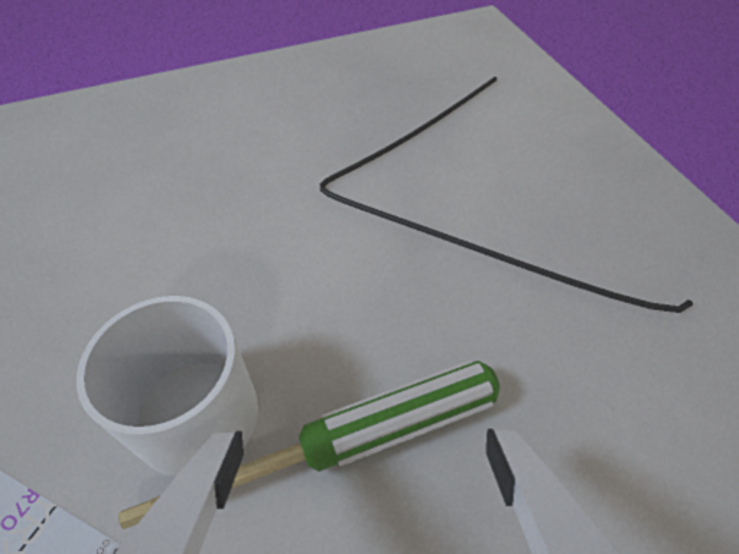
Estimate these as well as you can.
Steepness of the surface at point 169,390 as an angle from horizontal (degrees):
0°
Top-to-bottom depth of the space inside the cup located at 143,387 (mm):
43 mm
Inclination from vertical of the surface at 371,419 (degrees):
82°
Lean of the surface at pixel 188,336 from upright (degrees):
1°
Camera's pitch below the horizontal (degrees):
54°
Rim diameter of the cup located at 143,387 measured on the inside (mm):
42 mm
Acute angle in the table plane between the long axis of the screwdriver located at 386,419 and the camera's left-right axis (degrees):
21°
